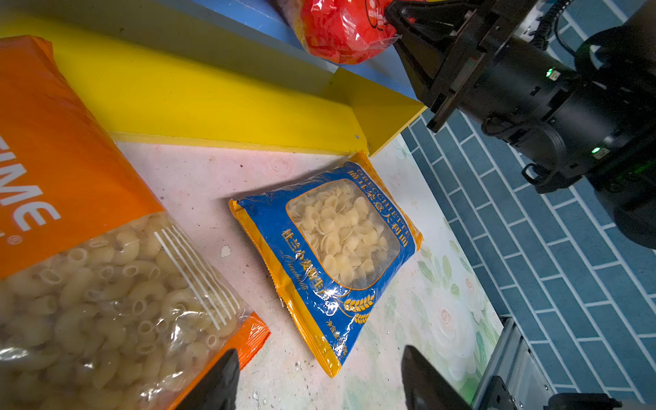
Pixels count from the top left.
As a diptych made by cutting this image in two, which panel omits the part of the orange bag at column 71, row 178, right or left?
Answer:
Right
If I pad the canvas so the orange bag at column 71, row 178 ends up centred, which side needs no padding, left or right?
Answer:
Right
